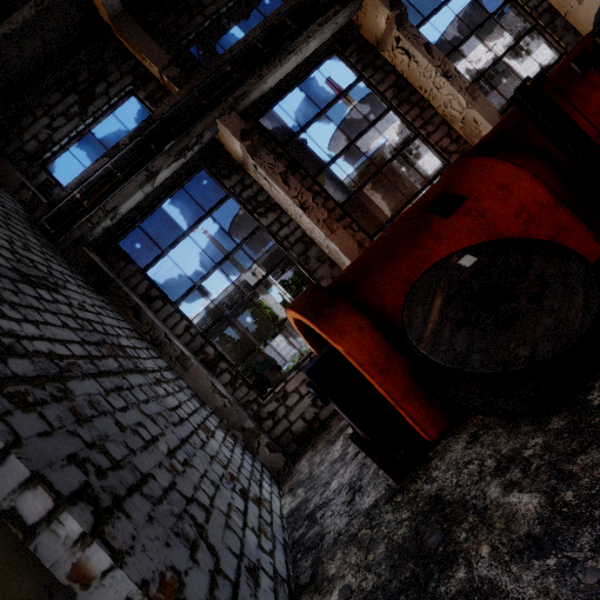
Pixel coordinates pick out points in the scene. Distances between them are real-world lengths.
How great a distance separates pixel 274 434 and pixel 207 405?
5.86 ft

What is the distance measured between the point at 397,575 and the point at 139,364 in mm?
4647

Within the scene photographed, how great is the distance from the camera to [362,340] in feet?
13.8

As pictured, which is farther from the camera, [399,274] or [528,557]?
[399,274]

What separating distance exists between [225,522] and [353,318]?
263 cm

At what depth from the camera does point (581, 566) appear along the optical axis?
6.71ft

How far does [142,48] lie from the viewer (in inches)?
354

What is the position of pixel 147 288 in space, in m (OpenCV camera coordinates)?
(-3.52, -0.23, 8.62)

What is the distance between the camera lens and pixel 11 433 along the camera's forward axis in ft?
7.57

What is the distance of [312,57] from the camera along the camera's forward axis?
9914 mm

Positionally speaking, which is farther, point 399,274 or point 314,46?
point 314,46

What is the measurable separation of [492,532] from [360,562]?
1.38 m

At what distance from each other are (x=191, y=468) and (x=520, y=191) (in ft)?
17.2

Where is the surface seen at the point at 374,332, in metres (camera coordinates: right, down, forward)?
(0.83, 0.38, 4.23)

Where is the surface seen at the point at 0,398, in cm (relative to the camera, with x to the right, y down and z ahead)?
(-208, 69, 250)

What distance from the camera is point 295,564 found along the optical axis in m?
4.32

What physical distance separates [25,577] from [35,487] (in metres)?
0.48

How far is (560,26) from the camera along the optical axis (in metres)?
10.7

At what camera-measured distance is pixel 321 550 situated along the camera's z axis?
416 cm

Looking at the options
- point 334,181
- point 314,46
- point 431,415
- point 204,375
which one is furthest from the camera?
point 334,181

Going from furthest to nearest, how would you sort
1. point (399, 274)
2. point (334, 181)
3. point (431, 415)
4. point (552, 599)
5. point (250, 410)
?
point (334, 181), point (250, 410), point (399, 274), point (431, 415), point (552, 599)

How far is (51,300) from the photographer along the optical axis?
4905mm

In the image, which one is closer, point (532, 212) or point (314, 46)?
point (532, 212)
